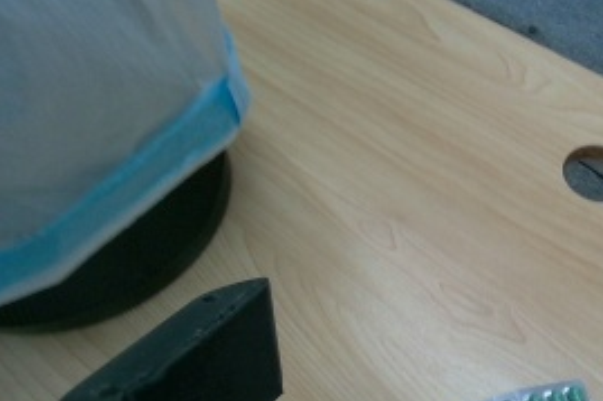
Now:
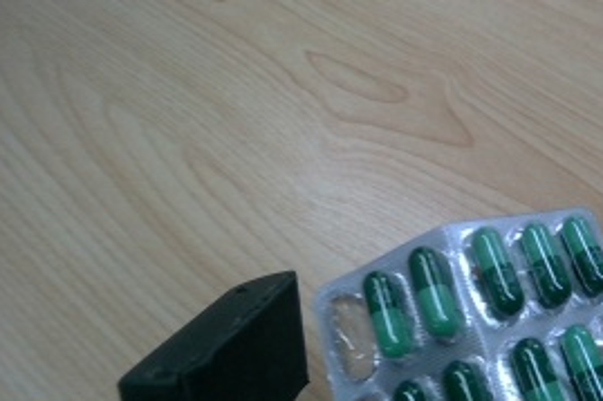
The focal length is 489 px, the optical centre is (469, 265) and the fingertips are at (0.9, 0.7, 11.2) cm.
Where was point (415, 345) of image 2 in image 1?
out of view
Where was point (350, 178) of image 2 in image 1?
[464, 356]
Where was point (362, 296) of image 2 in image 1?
out of view
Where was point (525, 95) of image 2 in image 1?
[551, 315]
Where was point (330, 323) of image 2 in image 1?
out of view
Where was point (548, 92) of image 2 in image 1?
[562, 314]
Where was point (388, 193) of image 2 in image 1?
[483, 366]
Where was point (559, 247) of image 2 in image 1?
out of view
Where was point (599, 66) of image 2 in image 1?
[589, 300]
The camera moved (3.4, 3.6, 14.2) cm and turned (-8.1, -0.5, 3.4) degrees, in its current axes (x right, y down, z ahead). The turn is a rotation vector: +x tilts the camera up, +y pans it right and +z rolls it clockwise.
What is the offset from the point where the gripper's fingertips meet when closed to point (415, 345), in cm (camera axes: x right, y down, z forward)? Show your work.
Same point in image 1: out of view, so can't triangulate
Depth by eye ≈ 10.8 cm
Right of the camera = (x - centre x) · depth / focal length = (415 - 469) · 10.8 / 489 = -1.2 cm
Down from the camera = (y - centre y) · depth / focal length = (345 - 265) · 10.8 / 489 = 1.8 cm
Offset = (right, down, depth) - fingertips = (-1.2, 1.8, 10.8) - (0.9, 0.7, 11.2) = (-2.1, 1.1, -0.4) cm
Would closing now pinch that exact spot? maybe
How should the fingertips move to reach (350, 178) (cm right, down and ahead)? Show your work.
Same point in image 1: (464, 356)
Lens distortion: small
Corrected for the turn = (464, 356) rotated by (8.1, 0.5, -3.4) degrees = (472, 286)
Disparity in x = 472 - 350 = 122 px
Pixels from centre = 472 - 469 = 3 px
Depth = (focal length · move right - pixels from centre · move ahead) / disparity = (489 · 3.4 - 3 · 14.2) / 122 = (1662.6 - 42.6) / 122 = 1620 / 122 = 13.3 cm
Right of the camera = (x - centre x) · depth / focal length = (350 - 469) · 13.3 / 489 = -3.2 cm
Down from the camera = (y - centre y) · depth / focal length = (178 - 265) · 13.3 / 489 = -2.4 cm
Offset = (right, down, depth) - fingertips = (-3.2, -2.4, 13.3) - (0.9, 0.7, 11.2) = (-4.1, -3.1, 2.1) cm
Would closing now pinch that exact spot? no
